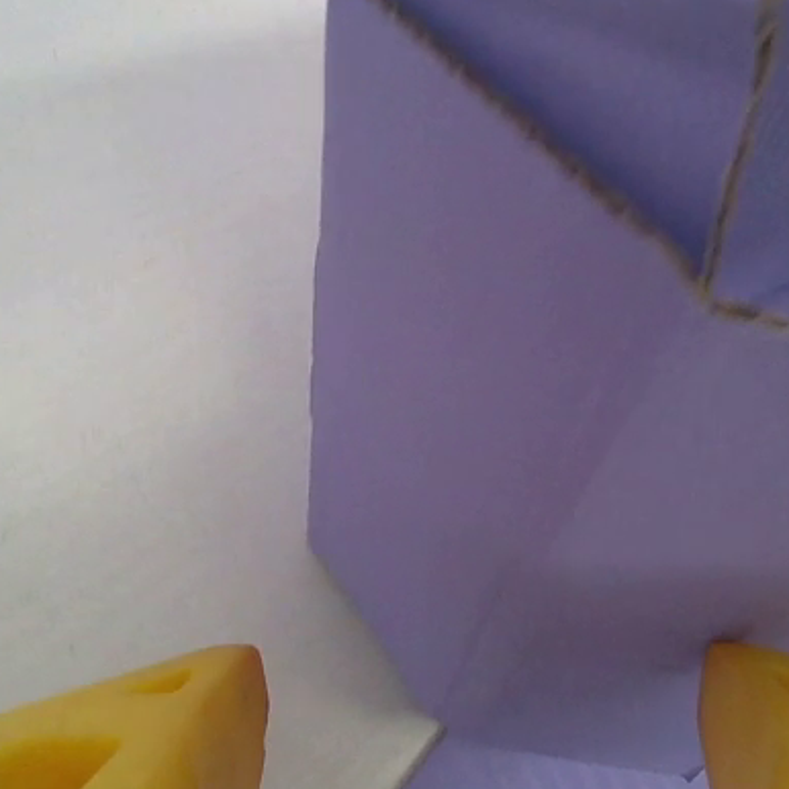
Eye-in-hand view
**Is the paper box at column 648, row 399 right of the gripper or left of it?
A) left
B) right**
B) right

**Do the fingers need to come up or go down in the wrist cam's view to aim at the paper box at column 648, row 399?
A) up
B) down**
A) up

**Give me the depth of the paper box at column 648, row 399.
A) 4 cm
B) 6 cm**
B) 6 cm

